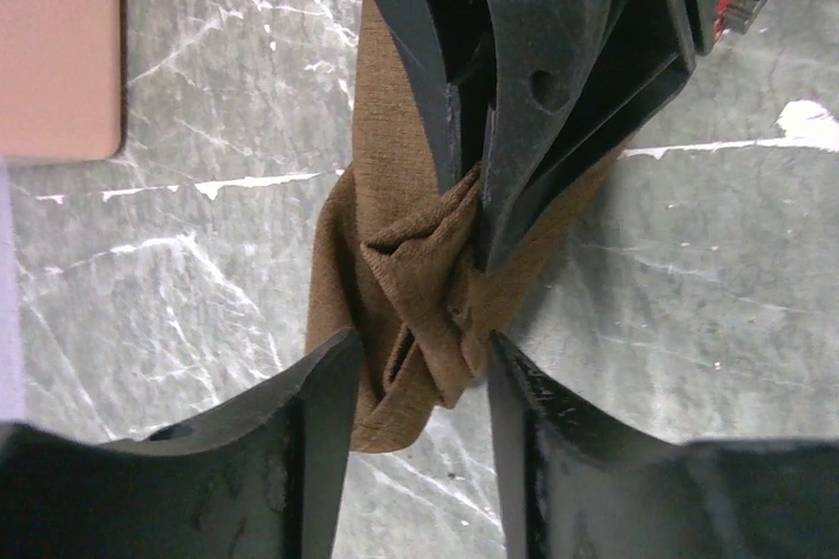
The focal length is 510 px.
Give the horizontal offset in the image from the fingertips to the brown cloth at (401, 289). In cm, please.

left by 0.5

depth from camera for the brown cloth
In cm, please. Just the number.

13.8

